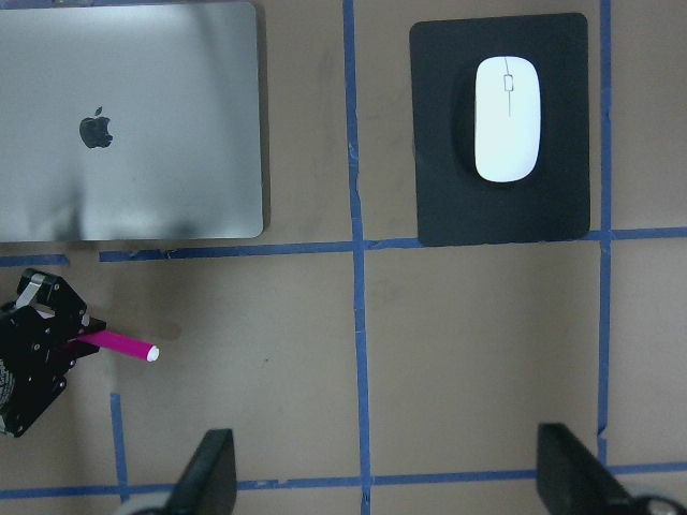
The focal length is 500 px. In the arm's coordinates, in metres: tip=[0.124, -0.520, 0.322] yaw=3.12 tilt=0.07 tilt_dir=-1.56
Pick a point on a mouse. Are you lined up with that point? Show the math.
Mouse: pixel (507, 79)
Going straight down, the gripper lands at: (360, 303)
Offset right in the image ≈ 0.134 m
Offset up in the image ≈ 0.201 m
Image right, in the arm's axes = (cos(yaw), sin(yaw)) = (cos(3.12), sin(3.12)) = (-1.000, 0.022)
Image up, in the arm's axes = (-sin(yaw), cos(yaw)) = (-0.022, -1.000)
Move = offset right * image right + offset up * image up = 0.134 * (-1.000, 0.022) + 0.201 * (-0.022, -1.000) = (-0.138, -0.198) m
Goal = tip + move = (0.124, -0.520) + (-0.138, -0.198) = (-0.014, -0.718) m
Length of the move = sqrt((-0.138)^2 + (-0.198)^2) = 0.241 m
Lined up (within 0.02 m)? 0.241 >= 0.02, so no
